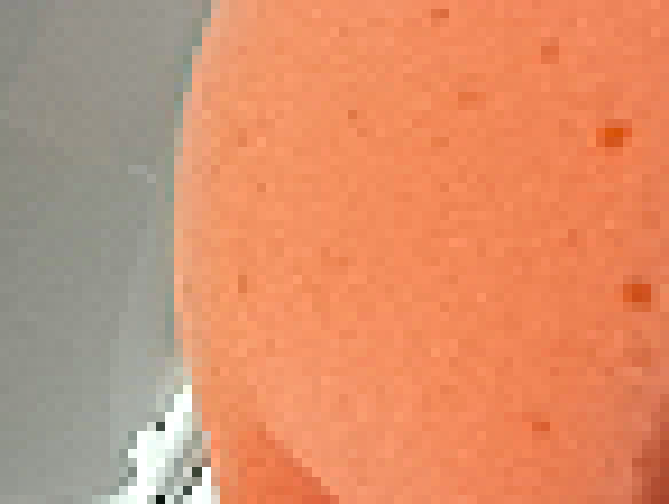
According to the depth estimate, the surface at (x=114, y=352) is 340 mm from the camera.
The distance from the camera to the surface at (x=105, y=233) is 322 mm.
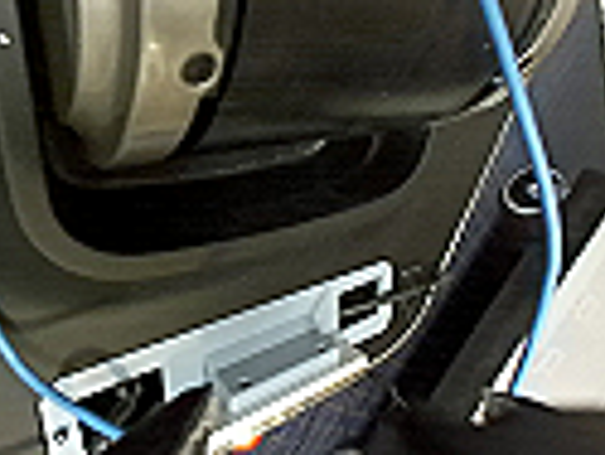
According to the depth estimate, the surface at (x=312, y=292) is 248 mm from the camera.
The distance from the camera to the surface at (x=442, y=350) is 1188 mm.
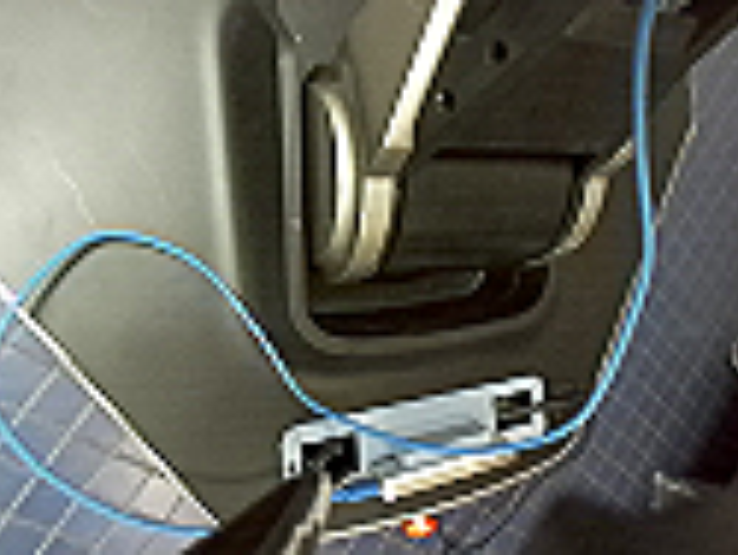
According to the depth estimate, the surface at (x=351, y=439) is 348 mm from the camera.
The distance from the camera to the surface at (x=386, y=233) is 272 mm.
